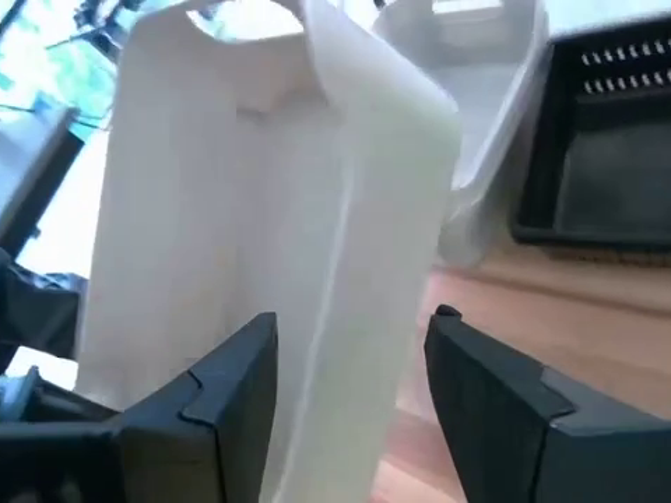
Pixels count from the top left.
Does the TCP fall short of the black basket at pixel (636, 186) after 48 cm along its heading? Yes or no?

No.

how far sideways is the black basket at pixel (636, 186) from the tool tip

Looks like 24.4 cm to the right.

